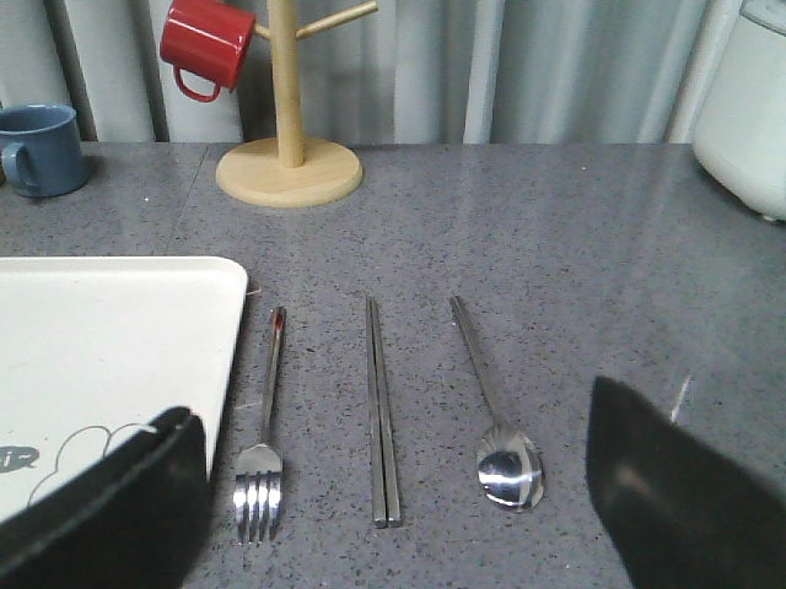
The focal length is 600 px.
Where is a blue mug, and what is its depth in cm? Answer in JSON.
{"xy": [39, 134], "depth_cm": 53.8}
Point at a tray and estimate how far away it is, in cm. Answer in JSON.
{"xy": [113, 340], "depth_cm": 41.3}
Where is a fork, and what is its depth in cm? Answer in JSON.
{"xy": [258, 466], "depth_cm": 33.5}
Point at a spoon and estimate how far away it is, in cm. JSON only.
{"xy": [509, 460], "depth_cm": 34.2}
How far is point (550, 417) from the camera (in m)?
0.373
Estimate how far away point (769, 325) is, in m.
0.456
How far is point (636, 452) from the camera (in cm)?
9.5
